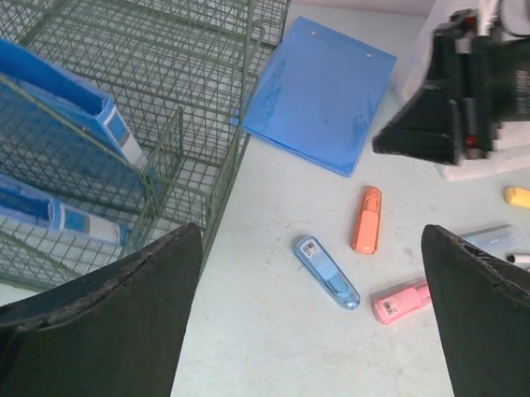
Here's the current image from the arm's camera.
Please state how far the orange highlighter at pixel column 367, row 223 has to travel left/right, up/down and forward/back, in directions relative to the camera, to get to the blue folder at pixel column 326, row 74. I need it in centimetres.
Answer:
4.1 cm to the left / 19.7 cm up / 11.7 cm forward.
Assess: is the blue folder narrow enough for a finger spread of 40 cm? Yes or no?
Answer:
Yes.
